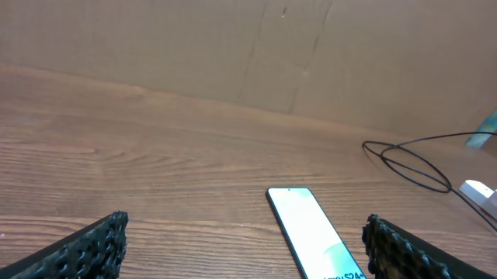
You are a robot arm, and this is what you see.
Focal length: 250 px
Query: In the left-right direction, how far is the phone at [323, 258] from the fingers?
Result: right: 87 mm
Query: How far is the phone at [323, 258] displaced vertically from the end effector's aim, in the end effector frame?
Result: down: 179 mm
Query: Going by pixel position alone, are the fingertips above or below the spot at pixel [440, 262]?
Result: above
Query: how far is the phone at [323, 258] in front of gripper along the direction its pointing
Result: 130 mm
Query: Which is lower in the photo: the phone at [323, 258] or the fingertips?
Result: the phone at [323, 258]
